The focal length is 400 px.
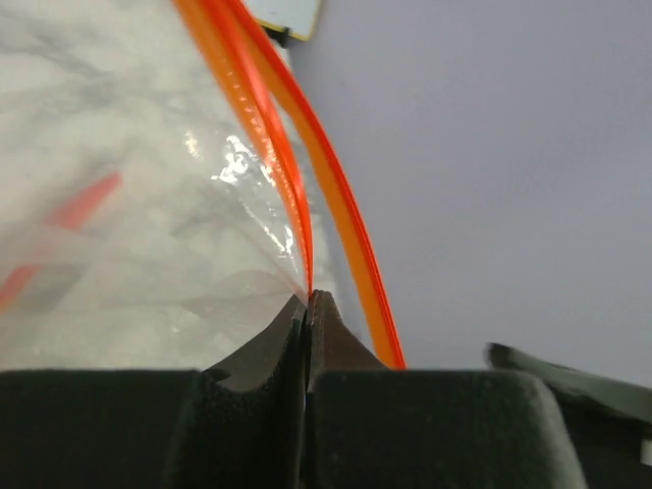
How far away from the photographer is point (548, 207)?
625 millimetres

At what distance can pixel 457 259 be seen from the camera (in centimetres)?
70.8

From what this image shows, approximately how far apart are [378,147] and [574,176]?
31.2 centimetres

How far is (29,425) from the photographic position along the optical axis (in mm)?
30

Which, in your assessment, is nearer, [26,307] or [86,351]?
[26,307]

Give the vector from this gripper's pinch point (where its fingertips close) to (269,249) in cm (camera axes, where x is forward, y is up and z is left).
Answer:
(42.8, 2.0, 8.0)

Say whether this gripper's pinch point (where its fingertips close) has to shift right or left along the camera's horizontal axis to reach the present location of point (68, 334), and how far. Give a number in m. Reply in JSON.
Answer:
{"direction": "left", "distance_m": 0.202}

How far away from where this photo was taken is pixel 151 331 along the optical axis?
388mm

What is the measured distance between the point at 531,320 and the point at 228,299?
1.691ft

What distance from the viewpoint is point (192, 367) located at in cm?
43.0

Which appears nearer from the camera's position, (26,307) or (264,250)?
(26,307)

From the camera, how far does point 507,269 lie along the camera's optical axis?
67.8 cm

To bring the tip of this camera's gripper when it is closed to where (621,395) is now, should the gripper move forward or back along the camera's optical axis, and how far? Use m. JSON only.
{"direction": "forward", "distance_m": 0.077}

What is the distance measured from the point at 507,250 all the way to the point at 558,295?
111 millimetres

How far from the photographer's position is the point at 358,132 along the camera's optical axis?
0.714 meters

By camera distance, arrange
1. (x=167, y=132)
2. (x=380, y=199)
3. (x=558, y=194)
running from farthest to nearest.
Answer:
1. (x=380, y=199)
2. (x=558, y=194)
3. (x=167, y=132)

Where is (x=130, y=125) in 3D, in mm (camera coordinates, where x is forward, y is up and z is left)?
(386, 121, 194)

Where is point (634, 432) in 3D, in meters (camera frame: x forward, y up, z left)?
(0.230, -0.106, -0.177)

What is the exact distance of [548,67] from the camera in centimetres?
57.6

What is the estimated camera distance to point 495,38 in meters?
0.593

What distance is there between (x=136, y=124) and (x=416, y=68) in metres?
0.453

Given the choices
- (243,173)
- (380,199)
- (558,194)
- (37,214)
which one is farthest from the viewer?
(380,199)

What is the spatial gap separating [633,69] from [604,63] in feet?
0.116

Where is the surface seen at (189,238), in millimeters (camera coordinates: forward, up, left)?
(444, 12, 156)

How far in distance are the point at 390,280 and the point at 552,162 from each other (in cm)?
33.8

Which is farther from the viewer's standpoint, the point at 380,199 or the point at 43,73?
the point at 380,199

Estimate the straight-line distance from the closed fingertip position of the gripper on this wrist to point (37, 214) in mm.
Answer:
271
